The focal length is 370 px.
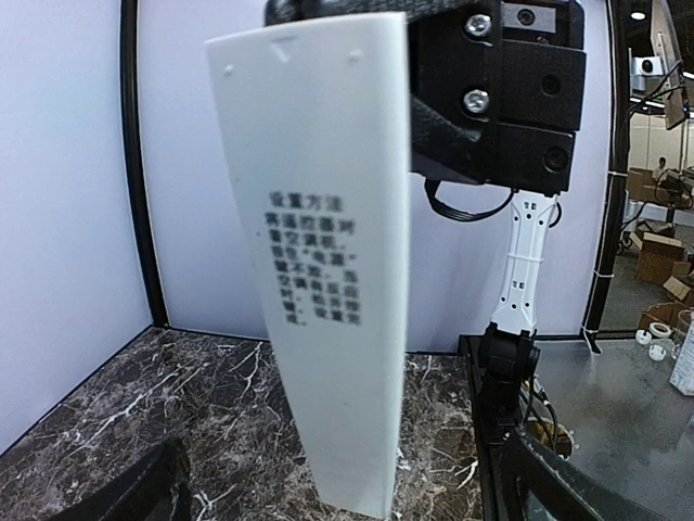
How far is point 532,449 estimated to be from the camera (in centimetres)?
7.5

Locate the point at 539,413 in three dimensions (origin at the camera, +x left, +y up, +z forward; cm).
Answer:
(-31.7, -23.7, 49.5)

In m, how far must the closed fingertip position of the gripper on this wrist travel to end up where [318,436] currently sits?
0.01

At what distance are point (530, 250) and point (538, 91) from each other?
39.5 cm

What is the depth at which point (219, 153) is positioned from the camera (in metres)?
0.73

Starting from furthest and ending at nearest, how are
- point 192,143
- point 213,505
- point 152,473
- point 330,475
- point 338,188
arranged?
point 192,143 → point 213,505 → point 330,475 → point 152,473 → point 338,188

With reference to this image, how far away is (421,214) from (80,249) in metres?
0.68

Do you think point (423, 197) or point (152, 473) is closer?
point (152, 473)

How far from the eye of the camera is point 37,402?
0.49 meters

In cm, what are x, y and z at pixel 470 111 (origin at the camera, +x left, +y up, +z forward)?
(-3.5, 4.0, 8.9)

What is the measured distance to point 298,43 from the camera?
41 mm

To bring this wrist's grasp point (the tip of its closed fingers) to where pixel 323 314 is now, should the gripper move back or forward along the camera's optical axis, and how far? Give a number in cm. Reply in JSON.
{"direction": "back", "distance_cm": 3.0}

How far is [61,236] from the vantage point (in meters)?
0.58

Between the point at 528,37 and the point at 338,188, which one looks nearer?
the point at 338,188

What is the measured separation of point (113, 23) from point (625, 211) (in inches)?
45.54

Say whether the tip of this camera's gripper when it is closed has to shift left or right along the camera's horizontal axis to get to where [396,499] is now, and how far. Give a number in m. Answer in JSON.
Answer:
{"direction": "right", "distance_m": 0.068}

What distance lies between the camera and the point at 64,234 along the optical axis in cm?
58.3

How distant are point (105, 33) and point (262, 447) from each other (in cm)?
87.4

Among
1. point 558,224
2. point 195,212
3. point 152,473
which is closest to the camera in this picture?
point 152,473

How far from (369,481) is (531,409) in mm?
521

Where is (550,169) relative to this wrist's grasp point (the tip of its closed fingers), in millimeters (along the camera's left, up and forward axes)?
(-61, 81, 4)

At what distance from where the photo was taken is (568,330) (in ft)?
2.30

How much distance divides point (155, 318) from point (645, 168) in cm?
386.0

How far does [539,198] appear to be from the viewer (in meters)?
0.42

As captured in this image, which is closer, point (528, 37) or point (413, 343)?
point (528, 37)

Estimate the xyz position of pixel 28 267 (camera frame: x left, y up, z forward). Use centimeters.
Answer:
(54.4, -1.0, 49.9)

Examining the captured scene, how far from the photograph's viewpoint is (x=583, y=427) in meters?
0.45
